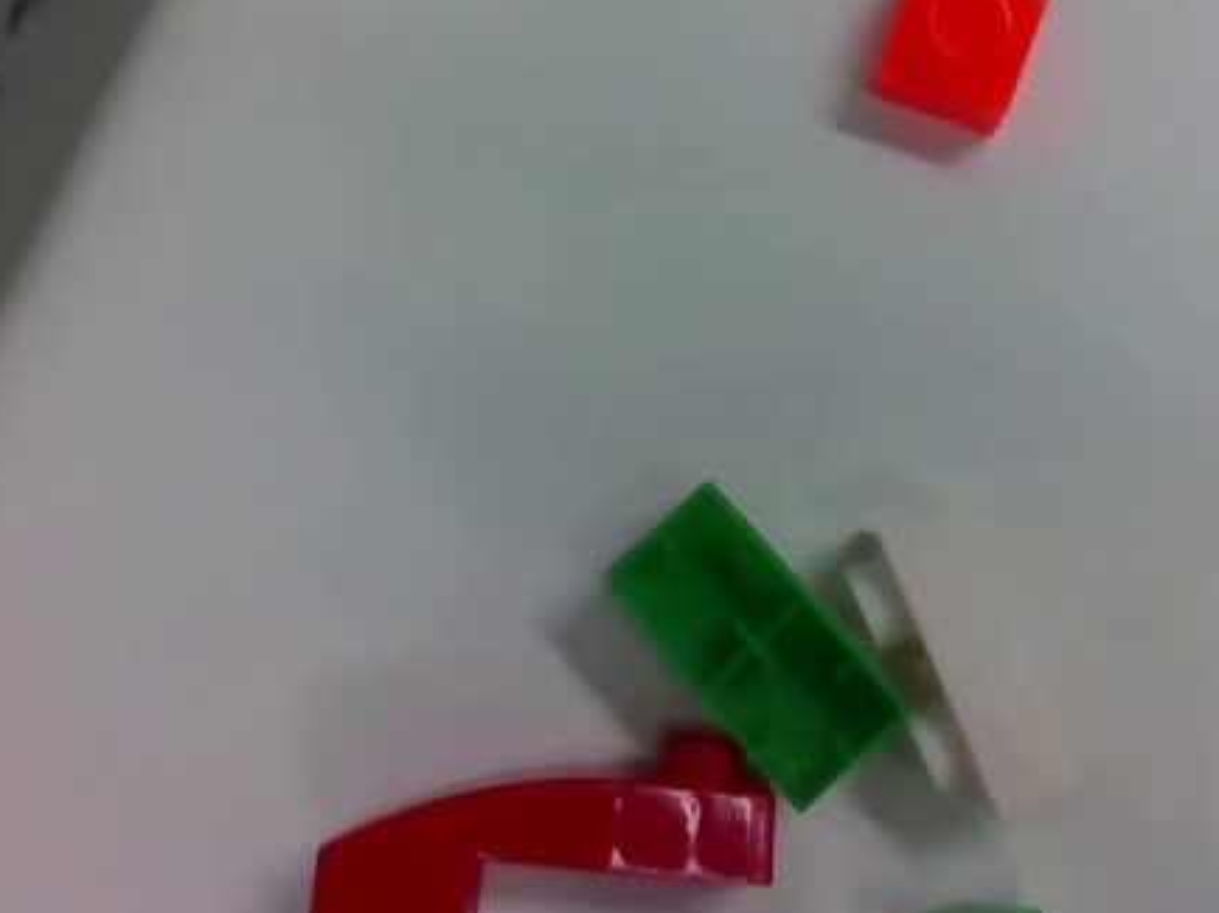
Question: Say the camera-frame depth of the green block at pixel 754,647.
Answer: 0.182 m

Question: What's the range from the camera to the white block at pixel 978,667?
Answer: 0.177 m

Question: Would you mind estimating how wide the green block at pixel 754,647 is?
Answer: 0.017 m

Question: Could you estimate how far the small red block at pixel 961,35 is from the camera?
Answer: 0.192 m

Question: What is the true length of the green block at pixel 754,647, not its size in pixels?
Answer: 0.032 m

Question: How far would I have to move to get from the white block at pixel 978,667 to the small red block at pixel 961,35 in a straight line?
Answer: 0.069 m

